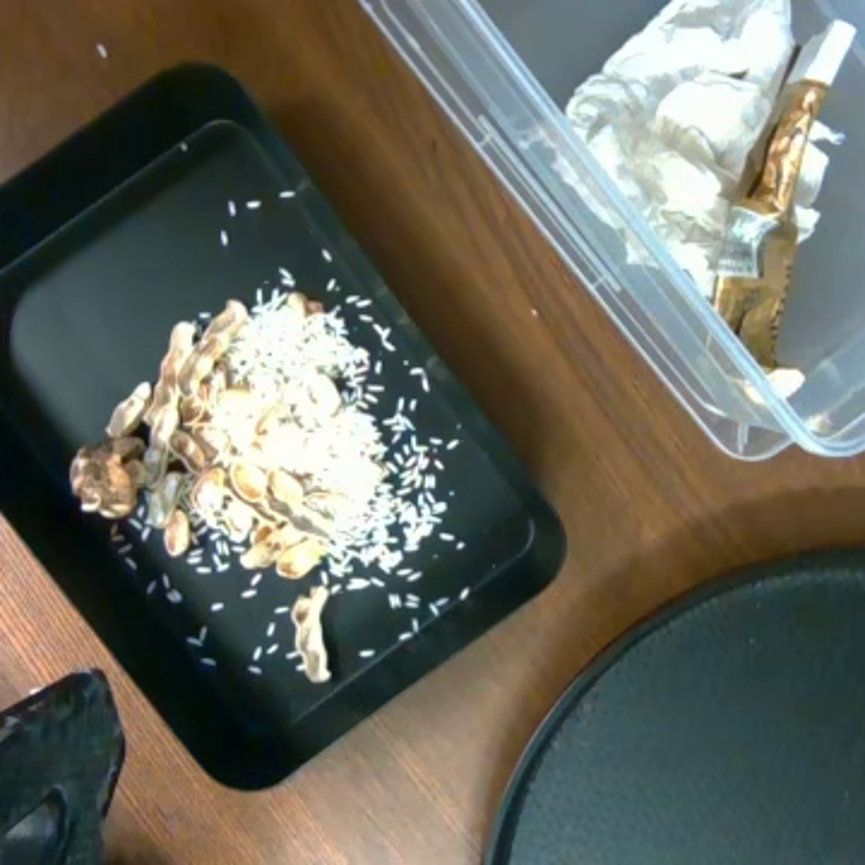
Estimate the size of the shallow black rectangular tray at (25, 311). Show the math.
True span: about 28.1 cm
Edges: (24, 171), (402, 686)
Span in pixels = sqrt((402 - 24)^2 + (686 - 171)^2) = 639 px
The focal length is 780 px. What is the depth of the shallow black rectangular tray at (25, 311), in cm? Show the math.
Depth = focal length * true span / span in pixels = 780 * 28.1 / 639 = 34.3 cm
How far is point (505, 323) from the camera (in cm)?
37.6
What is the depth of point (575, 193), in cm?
36.1
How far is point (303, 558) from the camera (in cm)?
36.6
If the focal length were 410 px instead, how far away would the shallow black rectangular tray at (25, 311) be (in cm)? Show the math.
Depth = focal length * true span / span in pixels = 410 * 28.1 / 639 = 18.0 cm
